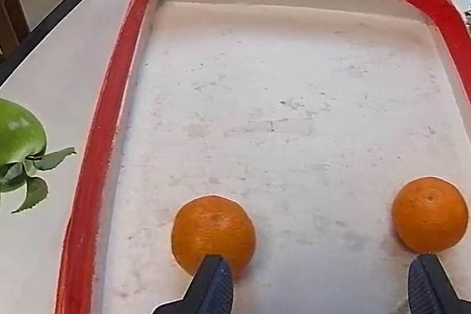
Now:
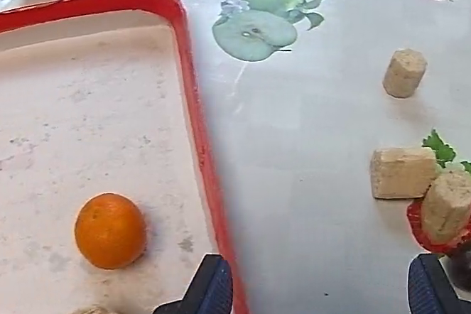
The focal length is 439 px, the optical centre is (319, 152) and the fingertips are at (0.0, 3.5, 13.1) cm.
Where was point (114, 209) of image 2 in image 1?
[451, 194]
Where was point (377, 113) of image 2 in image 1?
out of view
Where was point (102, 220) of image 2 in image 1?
[441, 204]
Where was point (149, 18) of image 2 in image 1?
[411, 11]
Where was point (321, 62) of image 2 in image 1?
out of view
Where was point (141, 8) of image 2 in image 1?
out of view
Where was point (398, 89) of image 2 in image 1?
out of view
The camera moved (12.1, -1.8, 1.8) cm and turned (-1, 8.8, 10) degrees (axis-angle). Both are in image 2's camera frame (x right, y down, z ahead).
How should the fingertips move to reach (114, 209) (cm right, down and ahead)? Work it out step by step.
Same point in image 1: (451, 194)
Lens distortion: too large to triangulate
Depth ≈ 17.8 cm
Right of the camera ≈ -9.0 cm
Down from the camera ≈ 2.5 cm
From the fingertips = (right, down, depth) - fingertips = (-9.0, 2.5, 17.8) - (0.0, 3.5, 13.1) = (-9.0, -1.0, 4.7) cm
Between the fingers? no
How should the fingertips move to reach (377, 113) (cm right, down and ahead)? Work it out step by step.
Same point in image 1: out of view, so can't triangulate
Depth ≈ 28.1 cm
Right of the camera = (x - centre x) * depth / focal length = (377 - 319) * 28.1 / 439 = 3.7 cm
Down from the camera = (y - centre y) * depth / focal length = (113 - 152) * 28.1 / 439 = -2.5 cm
From the fingertips = (right, down, depth) - fingertips = (3.7, -2.5, 28.1) - (0.0, 3.5, 13.1) = (3.7, -6.0, 15.0) cm
Between the fingers? no
